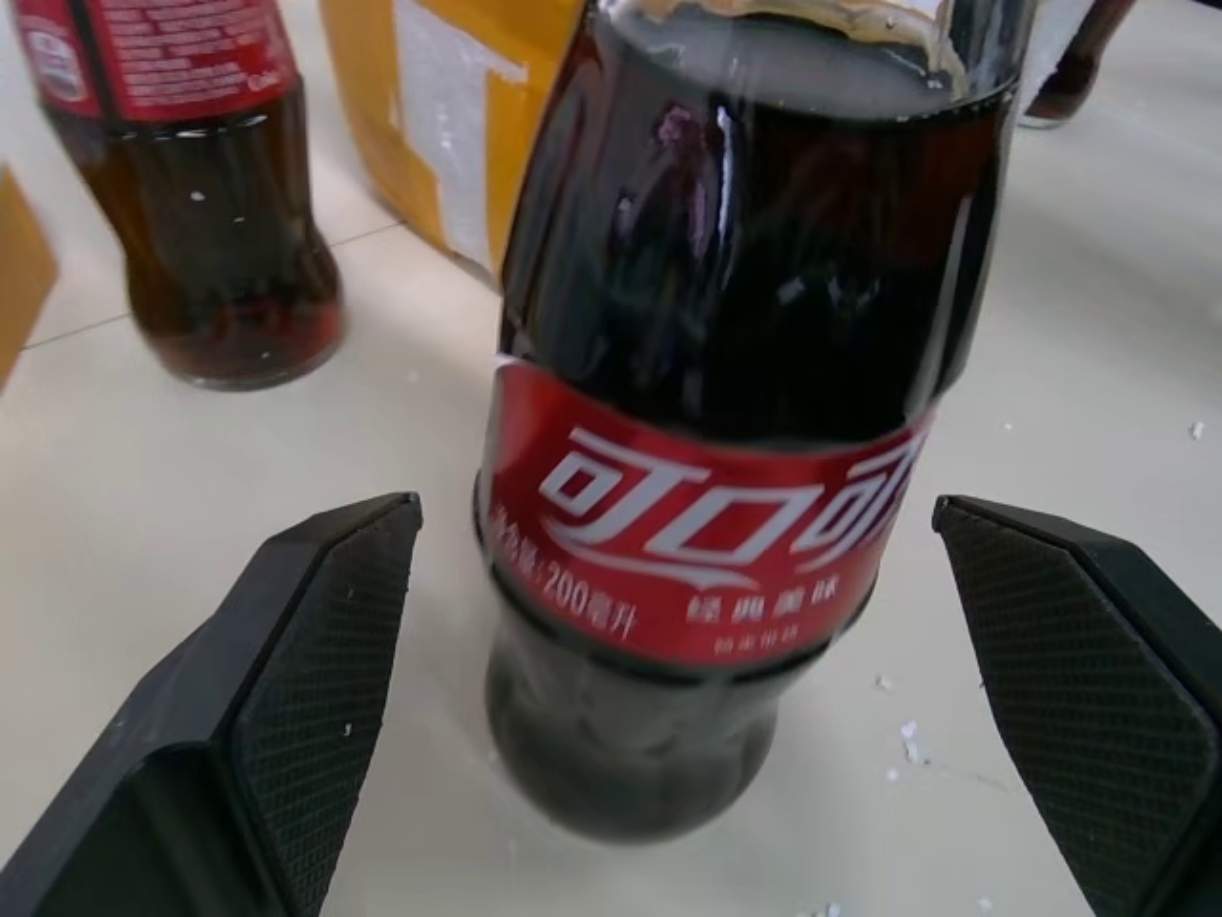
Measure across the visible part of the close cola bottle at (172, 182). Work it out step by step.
True size ≈ 5.1 cm
Edges: (101, 206), (304, 138)
Size in pixels = √((304 − 101)² + (206 − 138)²) = 214 px
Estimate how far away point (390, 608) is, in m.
0.092
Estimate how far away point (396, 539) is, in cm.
9.5
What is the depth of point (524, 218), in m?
0.082
